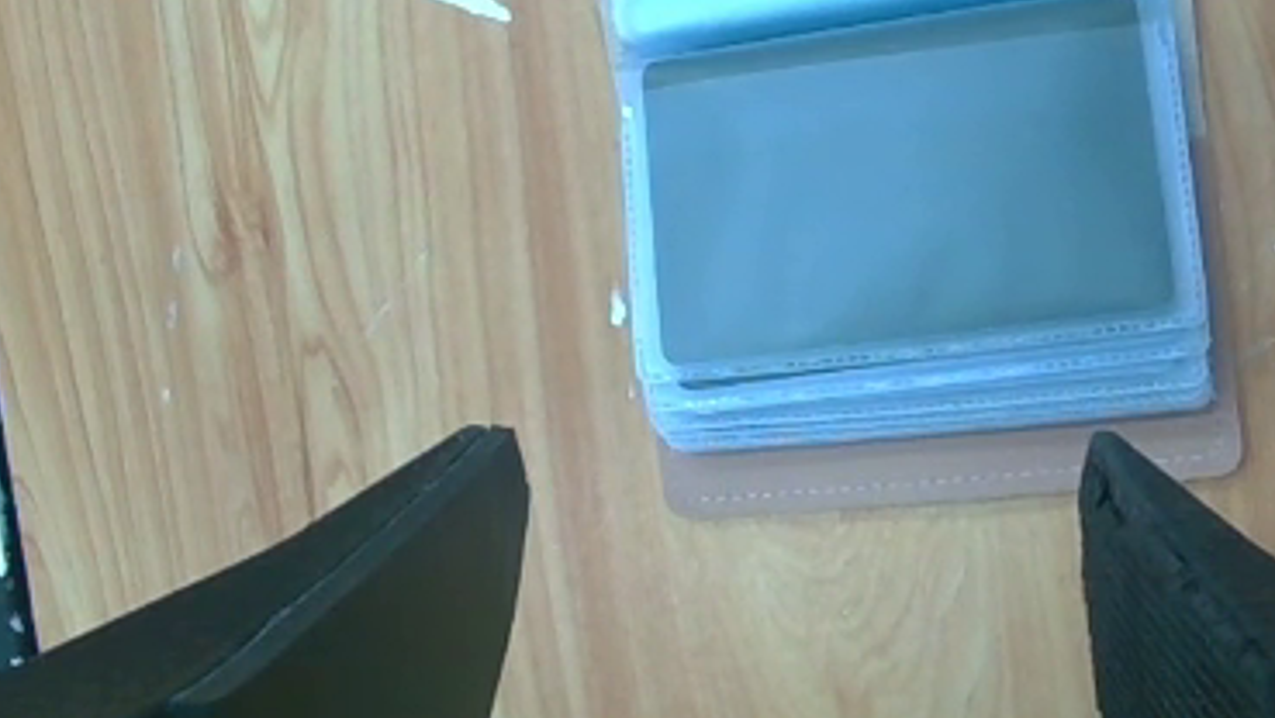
**Question:** Give the true size of the grey card at [903, 174] along its longest axis. Use inches. Just the number.
**Answer:** 3.4

**Question:** how wide the grey card at [903, 174] is (inches)? Just the number.
**Answer:** 2.2

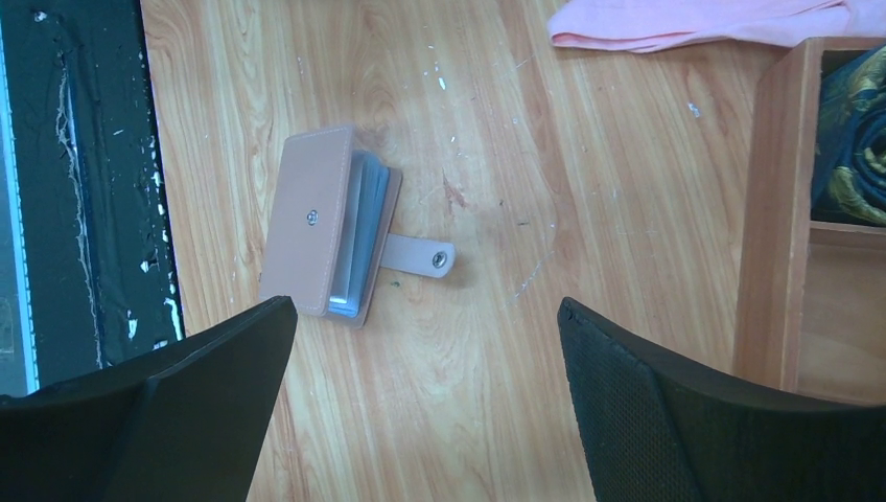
**Question:** how wide the strap at [419, 256] is (inches)? Just the number.
**Answer:** 0.9

